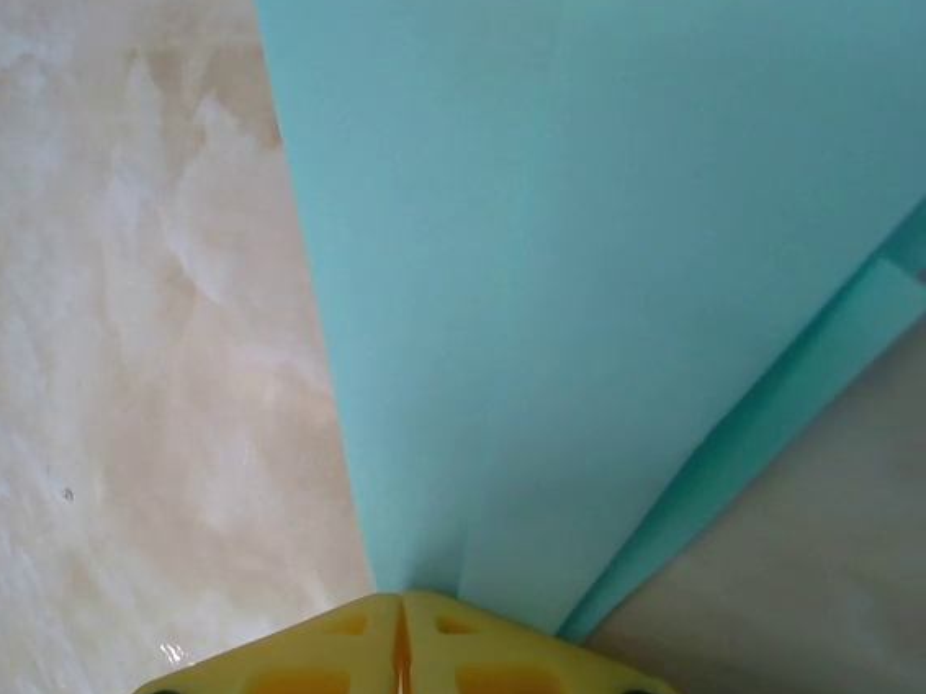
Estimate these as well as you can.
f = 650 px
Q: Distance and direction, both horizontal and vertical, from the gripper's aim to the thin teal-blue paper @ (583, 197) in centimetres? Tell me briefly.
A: About 1.9 centimetres right and 6.0 centimetres up.
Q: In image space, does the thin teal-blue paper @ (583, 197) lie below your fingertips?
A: No.
